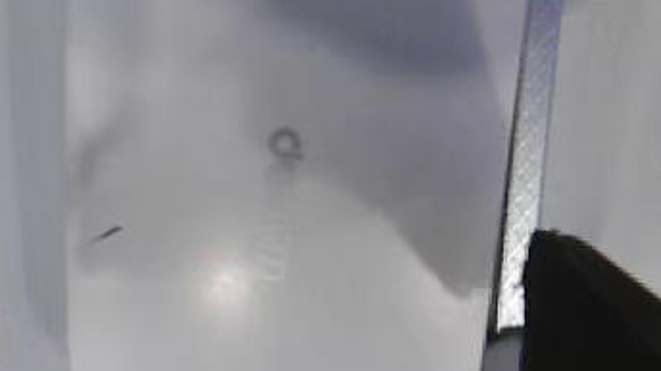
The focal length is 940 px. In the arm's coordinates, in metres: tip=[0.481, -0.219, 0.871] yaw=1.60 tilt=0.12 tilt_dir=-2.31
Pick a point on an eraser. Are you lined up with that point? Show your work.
Eraser: at (293, 116)
Going straight down, the gripper lands at: (256, 239)
Offset right in the picture ≈ 0.006 m
Offset up in the picture ≈ 0.019 m
Picture right, in the arm's axes = (cos(yaw), sin(yaw)) = (cos(1.60), sin(1.60)) = (-0.029, 1.000)
Picture up, in the arm's axes = (-sin(yaw), cos(yaw)) = (-1.000, -0.029)
Move = offset right × picture right + offset up × picture up = 0.006 × (-0.029, 1.000) + 0.019 × (-1.000, -0.029) = (-0.019, 0.005) m
Goal = tip + move = (0.481, -0.219) + (-0.019, 0.005) = (0.462, -0.214) m
Distance to move = √((-0.019)² + 0.005²) = 0.01965 m
Lined up (within 0.02 m)? 0.01965 < 0.02, so yes
